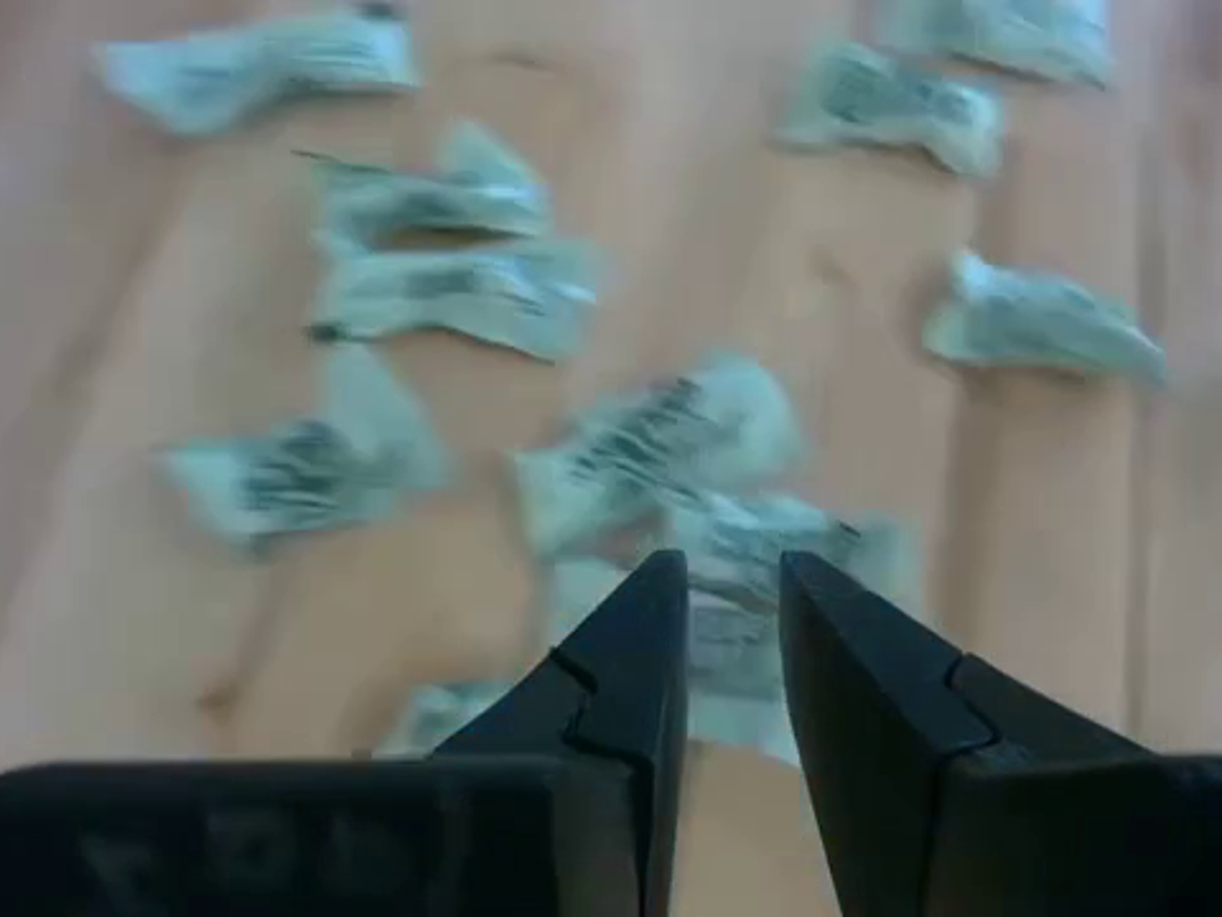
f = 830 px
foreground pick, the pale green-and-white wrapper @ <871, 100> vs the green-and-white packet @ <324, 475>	The green-and-white packet
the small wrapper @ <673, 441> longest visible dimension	0.059 metres
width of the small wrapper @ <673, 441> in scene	0.023 metres
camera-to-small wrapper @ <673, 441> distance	0.171 metres
